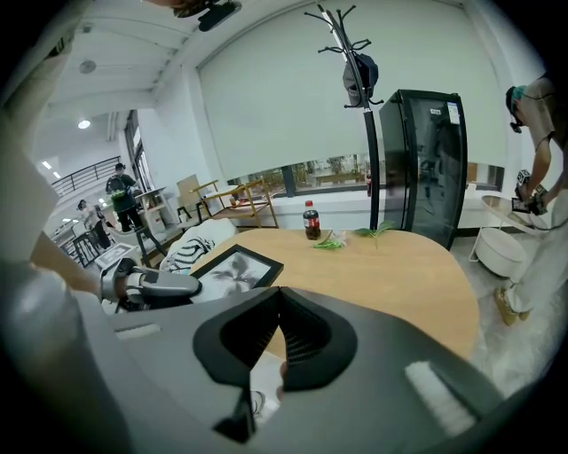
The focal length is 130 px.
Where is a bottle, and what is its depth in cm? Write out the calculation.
Position in the image: (311, 215)
Edges: (309, 200), (313, 238)
Size in the image = √((313 − 309)² + (238 − 200)²) = 38 px
True size ≈ 14.9 cm
Distance from the camera = focal length × true size ÷ size in the image = 130 × 14.9 ÷ 38 = 51.0 cm
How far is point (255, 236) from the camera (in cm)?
68.1
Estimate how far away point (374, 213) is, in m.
0.695
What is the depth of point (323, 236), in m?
0.530
